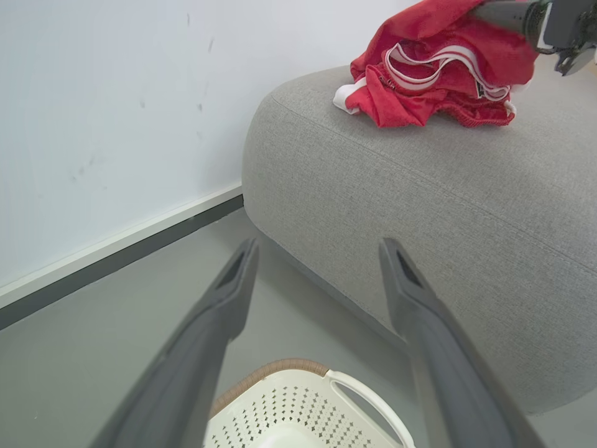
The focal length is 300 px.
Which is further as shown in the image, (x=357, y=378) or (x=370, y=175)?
(x=357, y=378)

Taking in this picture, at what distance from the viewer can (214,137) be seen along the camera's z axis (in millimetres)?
592

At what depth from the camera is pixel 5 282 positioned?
1.439ft

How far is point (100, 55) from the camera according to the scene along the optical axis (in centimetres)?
39.1

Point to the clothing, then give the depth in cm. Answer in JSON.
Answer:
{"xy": [435, 69], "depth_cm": 32.8}

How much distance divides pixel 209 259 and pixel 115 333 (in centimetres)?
20.1

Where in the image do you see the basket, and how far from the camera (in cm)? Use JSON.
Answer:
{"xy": [304, 405], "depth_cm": 38.5}

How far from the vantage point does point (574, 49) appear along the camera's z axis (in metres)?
0.231

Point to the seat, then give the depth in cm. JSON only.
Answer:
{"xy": [478, 206], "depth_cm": 30.5}

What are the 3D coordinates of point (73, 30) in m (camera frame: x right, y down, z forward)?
(-0.260, -0.224, 0.357)

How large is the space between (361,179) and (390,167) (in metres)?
0.036

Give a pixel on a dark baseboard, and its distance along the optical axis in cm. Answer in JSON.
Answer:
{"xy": [74, 280], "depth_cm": 51.2}

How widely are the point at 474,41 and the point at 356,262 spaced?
28.4 cm

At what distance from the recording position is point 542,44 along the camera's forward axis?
0.811 ft

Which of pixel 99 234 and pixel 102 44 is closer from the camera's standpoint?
pixel 102 44

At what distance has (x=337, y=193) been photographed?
0.384 metres

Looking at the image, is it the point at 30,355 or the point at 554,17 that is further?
the point at 30,355

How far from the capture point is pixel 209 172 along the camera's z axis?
0.631 metres

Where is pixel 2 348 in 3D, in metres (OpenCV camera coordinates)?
(-0.428, 0.180, 0.429)

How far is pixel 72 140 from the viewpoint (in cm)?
41.7

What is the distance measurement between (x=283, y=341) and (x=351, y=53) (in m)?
0.690
